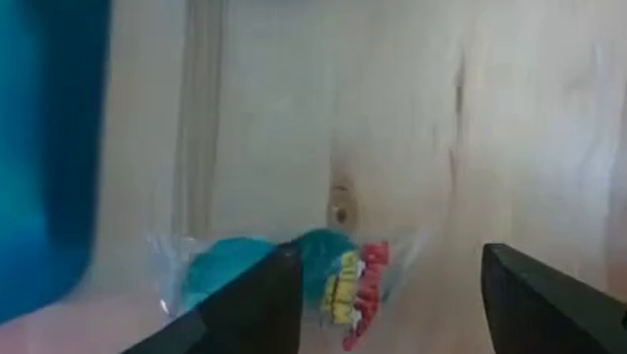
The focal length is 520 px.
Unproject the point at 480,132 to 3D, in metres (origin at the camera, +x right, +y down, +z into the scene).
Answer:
(0.039, -0.011, 0.119)

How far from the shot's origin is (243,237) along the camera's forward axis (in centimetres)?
13.6

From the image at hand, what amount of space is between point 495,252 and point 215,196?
0.07 m

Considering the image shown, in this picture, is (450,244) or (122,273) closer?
(450,244)

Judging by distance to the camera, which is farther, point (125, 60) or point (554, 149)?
point (125, 60)

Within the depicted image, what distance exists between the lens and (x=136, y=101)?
14.9 centimetres

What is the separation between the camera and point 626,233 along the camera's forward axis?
10.8 cm

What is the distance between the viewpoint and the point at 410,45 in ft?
0.41

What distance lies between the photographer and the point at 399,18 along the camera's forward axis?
127 millimetres

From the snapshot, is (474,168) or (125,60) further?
(125,60)

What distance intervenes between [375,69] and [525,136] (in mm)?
40

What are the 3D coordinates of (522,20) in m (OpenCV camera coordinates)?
(0.049, -0.037, 0.118)

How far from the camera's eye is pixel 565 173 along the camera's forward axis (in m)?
0.11

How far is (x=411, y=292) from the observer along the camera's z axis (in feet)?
0.40

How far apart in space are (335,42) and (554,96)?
0.06 m

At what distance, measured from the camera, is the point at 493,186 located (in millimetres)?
118

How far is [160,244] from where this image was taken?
143 millimetres

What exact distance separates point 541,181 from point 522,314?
0.134ft

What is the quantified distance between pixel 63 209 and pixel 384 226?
0.08 meters

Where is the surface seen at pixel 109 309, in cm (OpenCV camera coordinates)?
(-5.6, 3.7, 14.7)
